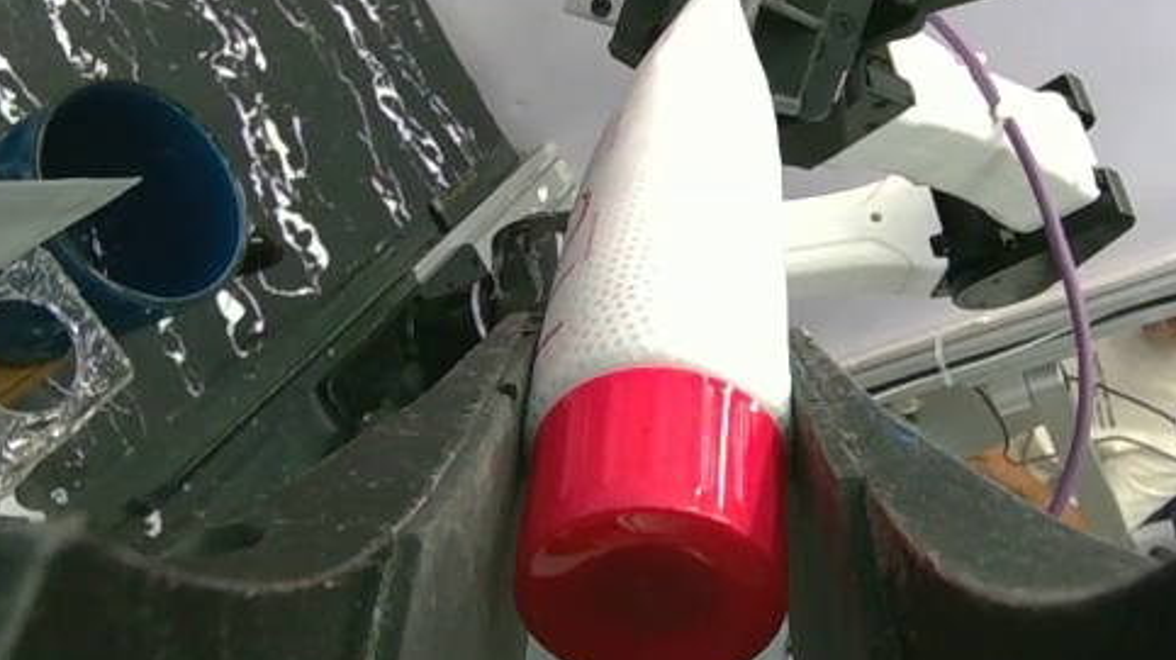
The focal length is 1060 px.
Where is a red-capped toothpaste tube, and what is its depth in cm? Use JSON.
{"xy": [658, 403], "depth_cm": 11.0}
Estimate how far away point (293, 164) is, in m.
0.627
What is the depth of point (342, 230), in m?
0.644
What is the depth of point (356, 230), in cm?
65.7
